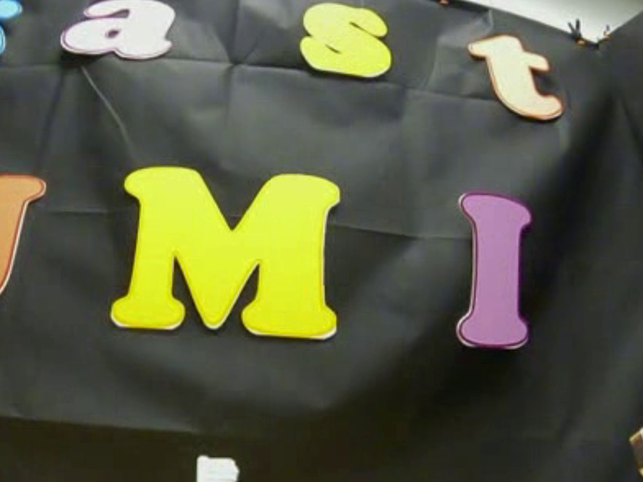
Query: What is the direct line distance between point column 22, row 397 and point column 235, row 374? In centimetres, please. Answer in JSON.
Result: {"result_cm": 30.8}
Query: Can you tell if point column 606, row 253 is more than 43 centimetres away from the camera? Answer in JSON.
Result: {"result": true}
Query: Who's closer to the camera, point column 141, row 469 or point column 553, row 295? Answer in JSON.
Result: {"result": "point column 141, row 469"}
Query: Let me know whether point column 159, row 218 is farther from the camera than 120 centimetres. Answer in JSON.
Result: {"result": false}
